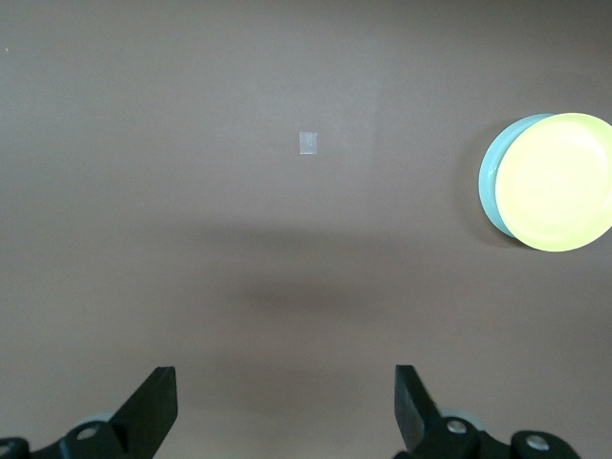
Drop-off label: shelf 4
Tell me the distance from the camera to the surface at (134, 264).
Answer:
approx. 55.0 cm
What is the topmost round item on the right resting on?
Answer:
A light blue round item
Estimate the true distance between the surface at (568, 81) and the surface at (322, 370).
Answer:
approx. 54.5 cm
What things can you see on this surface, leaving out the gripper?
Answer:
Two stacked round dishes and a small pale square
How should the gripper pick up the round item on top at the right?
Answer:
Gently by its rim, keeping it level
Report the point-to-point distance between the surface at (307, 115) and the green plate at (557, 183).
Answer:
approx. 35.8 cm
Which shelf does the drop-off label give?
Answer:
Shelf 4
